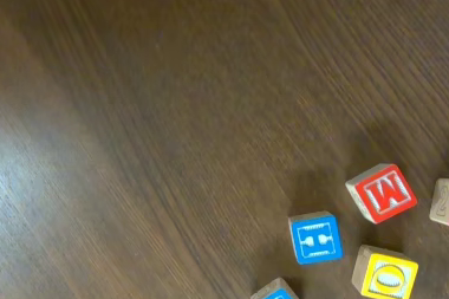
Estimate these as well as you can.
Right or left: which way would the blue-faced cube near (314, 231) need to move to be horizontally centred in the frame?
Left.
Does the blue-faced cube near (314, 231) come in wider than 5 cm? (Y/N)
N.
